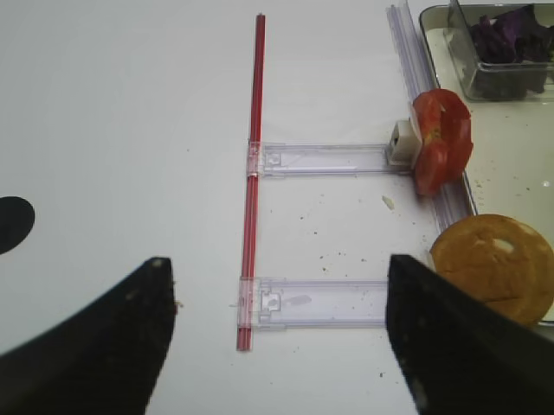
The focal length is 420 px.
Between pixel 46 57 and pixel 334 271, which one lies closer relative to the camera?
pixel 334 271

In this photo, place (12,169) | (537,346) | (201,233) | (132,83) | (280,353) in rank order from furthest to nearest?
(132,83) > (12,169) > (201,233) > (280,353) > (537,346)

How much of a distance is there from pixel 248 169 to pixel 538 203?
0.25 meters

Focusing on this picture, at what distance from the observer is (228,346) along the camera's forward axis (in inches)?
12.21

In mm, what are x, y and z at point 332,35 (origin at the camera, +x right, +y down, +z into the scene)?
(64, -179, 497)

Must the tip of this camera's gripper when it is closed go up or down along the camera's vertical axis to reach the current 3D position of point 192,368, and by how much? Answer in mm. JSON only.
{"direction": "down", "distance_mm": 100}

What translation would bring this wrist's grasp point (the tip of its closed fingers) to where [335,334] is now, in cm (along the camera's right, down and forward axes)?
(4.1, 8.0, 19.3)

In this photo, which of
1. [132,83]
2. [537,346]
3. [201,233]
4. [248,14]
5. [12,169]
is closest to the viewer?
[537,346]

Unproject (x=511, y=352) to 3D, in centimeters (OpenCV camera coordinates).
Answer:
(3.8, 2.7, 7.0)

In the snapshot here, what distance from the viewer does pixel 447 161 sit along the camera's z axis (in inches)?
13.19

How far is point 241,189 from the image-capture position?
1.255ft

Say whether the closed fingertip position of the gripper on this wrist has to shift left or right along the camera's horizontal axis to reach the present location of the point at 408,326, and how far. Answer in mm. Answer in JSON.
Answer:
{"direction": "right", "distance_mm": 32}

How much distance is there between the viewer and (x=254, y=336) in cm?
31.3

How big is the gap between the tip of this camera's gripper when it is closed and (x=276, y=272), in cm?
22.3

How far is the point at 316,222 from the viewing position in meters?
0.36

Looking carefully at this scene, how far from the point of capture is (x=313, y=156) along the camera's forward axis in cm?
40.2

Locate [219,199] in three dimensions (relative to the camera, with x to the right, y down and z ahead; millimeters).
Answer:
(-52, 10, 377)

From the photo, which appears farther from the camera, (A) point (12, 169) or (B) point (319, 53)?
(B) point (319, 53)

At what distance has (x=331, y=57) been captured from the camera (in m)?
0.48

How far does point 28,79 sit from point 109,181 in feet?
0.59

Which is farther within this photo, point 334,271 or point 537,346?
point 334,271

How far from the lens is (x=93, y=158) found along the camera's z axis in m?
0.41

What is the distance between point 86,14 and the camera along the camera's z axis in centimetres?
52.3

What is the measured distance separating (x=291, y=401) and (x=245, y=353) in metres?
0.04

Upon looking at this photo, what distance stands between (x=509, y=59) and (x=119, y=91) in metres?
0.40

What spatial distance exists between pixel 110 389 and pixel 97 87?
436 mm

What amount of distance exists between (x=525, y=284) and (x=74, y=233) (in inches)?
13.49
